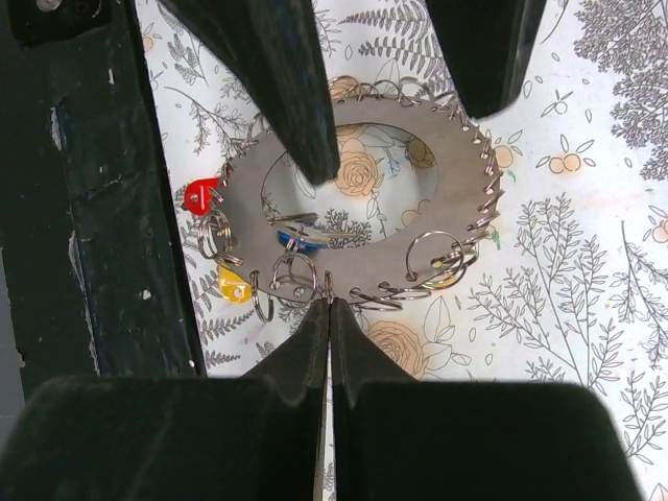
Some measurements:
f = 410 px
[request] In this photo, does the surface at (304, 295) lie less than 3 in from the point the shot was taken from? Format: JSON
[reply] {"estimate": false}
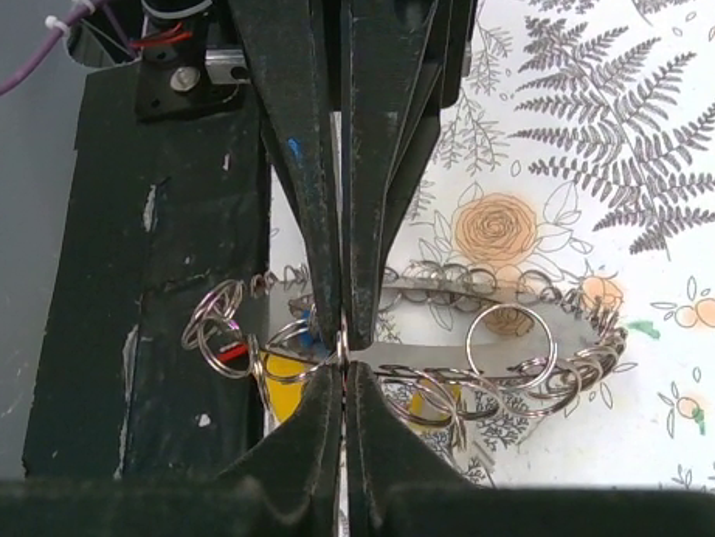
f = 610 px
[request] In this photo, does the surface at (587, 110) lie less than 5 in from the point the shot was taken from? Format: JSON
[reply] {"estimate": false}
